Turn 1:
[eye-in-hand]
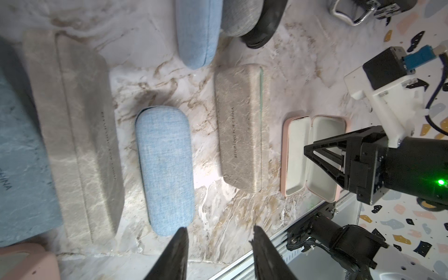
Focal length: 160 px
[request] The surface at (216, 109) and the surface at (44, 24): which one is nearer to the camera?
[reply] The surface at (44, 24)
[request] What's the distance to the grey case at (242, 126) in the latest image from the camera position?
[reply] Roughly 20.6 centimeters
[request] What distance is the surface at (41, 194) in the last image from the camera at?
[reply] Roughly 13.8 centimeters
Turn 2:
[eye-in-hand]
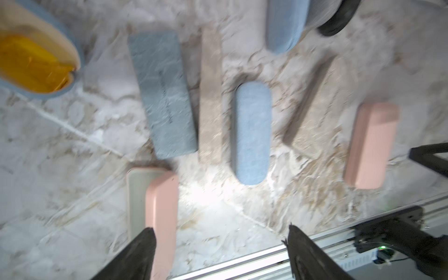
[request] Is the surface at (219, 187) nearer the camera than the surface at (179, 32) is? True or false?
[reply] False
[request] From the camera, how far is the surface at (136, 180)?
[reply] Roughly 26.5 centimeters
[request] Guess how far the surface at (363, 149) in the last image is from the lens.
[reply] Roughly 31.6 centimeters
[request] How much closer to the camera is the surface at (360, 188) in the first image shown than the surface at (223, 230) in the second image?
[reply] 13.8 centimeters
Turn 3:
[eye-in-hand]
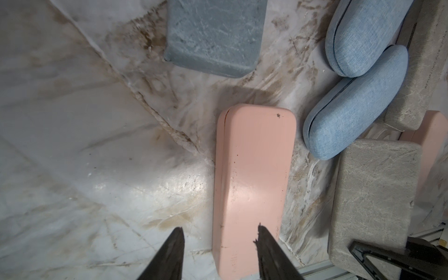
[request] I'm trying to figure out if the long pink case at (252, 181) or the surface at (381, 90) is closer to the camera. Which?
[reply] The long pink case at (252, 181)
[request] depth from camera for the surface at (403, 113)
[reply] Roughly 19.4 centimeters
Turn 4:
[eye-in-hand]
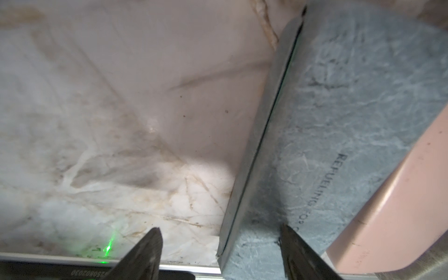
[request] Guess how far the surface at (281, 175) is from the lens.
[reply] Roughly 7.6 centimeters
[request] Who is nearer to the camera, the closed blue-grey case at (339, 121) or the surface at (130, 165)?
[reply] The closed blue-grey case at (339, 121)
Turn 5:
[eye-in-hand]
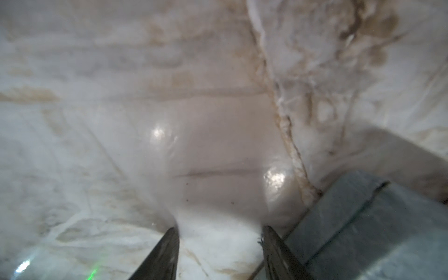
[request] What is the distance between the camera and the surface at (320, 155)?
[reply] Roughly 7.2 centimeters
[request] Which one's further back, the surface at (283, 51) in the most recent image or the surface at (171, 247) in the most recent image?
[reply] The surface at (171, 247) in the most recent image
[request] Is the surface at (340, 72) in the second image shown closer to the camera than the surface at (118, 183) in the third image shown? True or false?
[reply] False
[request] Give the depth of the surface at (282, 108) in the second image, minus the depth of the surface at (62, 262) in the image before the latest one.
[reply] 16.1 centimeters
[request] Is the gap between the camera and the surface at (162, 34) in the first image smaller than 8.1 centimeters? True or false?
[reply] False
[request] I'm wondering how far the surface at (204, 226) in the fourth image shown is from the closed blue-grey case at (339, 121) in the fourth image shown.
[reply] Roughly 11.9 centimeters
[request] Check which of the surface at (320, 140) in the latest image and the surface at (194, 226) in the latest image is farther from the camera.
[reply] The surface at (194, 226) in the latest image
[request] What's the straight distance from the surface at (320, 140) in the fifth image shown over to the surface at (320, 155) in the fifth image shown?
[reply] Roughly 0.7 centimeters
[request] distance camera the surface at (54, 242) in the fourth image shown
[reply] Roughly 13.0 centimeters
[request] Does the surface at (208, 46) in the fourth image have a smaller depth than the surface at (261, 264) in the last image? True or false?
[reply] True
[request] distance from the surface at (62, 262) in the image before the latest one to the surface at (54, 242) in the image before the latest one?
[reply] Roughly 2.4 centimeters
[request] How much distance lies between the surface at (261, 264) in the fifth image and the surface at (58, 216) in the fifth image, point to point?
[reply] Roughly 12.7 centimeters
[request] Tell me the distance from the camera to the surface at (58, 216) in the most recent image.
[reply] Roughly 8.9 centimeters
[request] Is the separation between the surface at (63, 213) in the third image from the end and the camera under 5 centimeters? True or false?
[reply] False
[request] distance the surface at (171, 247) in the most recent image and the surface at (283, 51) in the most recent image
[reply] Roughly 9.6 centimeters
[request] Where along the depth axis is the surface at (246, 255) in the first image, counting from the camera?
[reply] Roughly 34.7 centimeters
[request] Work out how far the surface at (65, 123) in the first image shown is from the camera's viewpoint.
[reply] Roughly 11.1 centimeters
